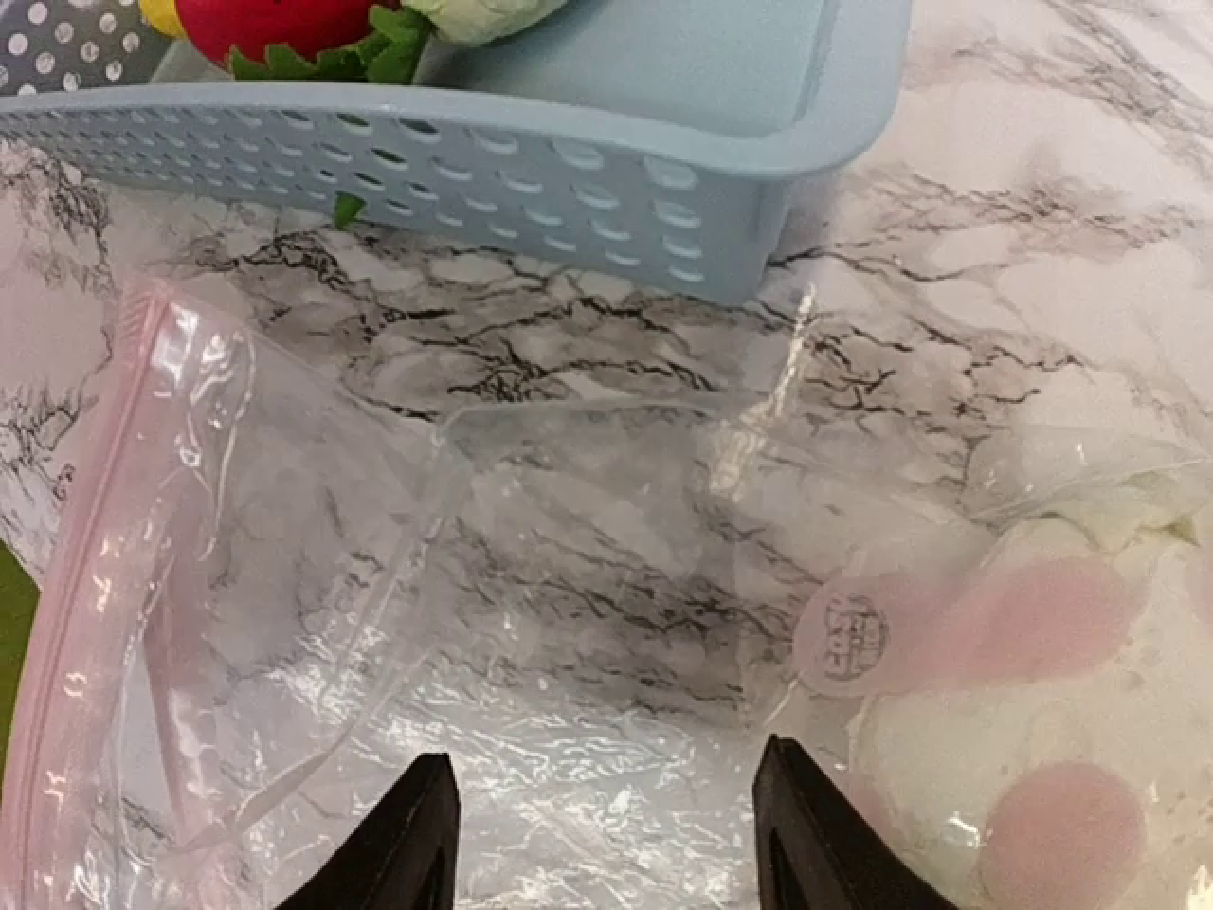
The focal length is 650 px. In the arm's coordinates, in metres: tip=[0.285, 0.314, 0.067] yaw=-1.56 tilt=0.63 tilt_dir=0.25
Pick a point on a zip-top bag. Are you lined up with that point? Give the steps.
Zip-top bag: pixel (571, 571)
Where the gripper would land if lowered vertically: (642, 697)
Error right in the picture ≈ -0.018 m
Error up in the picture ≈ 0.031 m
Picture right, in the arm's axes = (cos(yaw), sin(yaw)) = (cos(-1.56), sin(-1.56)) = (0.011, -1.000)
Picture up, in the arm's axes = (-sin(yaw), cos(yaw)) = (1.000, 0.011)
Move = error right · picture right + error up · picture up = -0.018 · (0.011, -1.000) + 0.031 · (1.000, 0.011) = (0.031, 0.018) m
New position = tip + move = (0.285, 0.314) + (0.031, 0.018) = (0.316, 0.332) m
Distance to move = √(0.031² + 0.018²) = 0.036 m
Lined up (within 0.02 m)? 0.036 ≥ 0.02, so no
